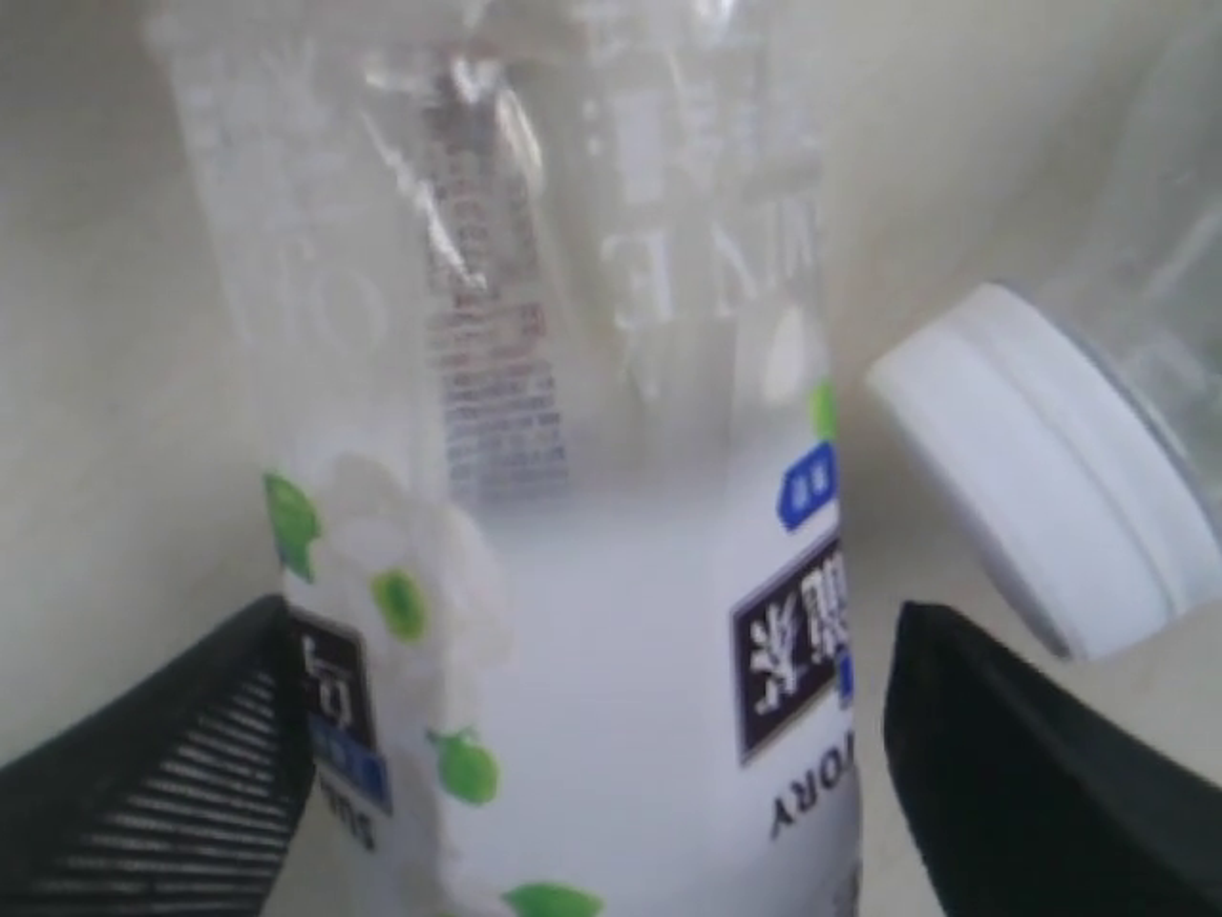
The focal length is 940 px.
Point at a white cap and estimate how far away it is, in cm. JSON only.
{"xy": [1041, 497], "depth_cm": 8.8}
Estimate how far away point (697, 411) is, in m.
0.081
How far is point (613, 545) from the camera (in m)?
0.080
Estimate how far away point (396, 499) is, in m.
0.080
